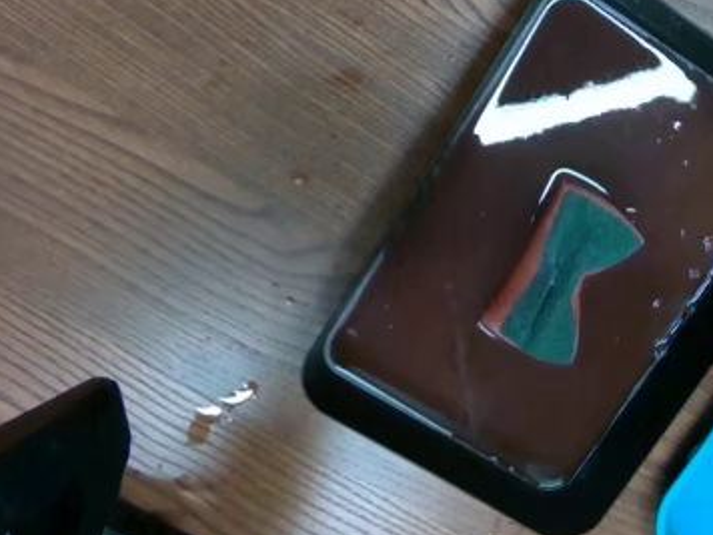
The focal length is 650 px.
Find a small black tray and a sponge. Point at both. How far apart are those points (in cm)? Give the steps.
Small black tray: pixel (563, 511), depth ~ 38.1 cm
Sponge: pixel (585, 241), depth ~ 36.6 cm
Offset in the image plane ~ 16.1 cm
Depth offset = 38.1 - 36.6 = 1.5 cm
Straight-line distance = sqrt(offset in the image plane**2 + depth offset**2) = sqrt(16.1**2 + 1.5**2) = 16.2 cm
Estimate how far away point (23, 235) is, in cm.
36.0
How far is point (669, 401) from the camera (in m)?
0.363
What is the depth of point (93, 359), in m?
0.372
